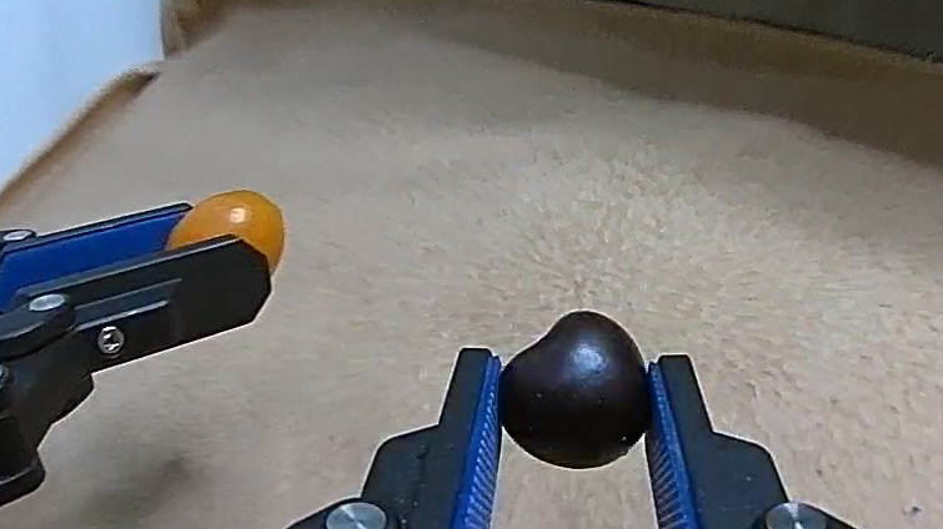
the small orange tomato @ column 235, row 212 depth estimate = 16 cm
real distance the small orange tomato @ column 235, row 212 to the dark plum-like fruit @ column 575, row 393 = 9 cm
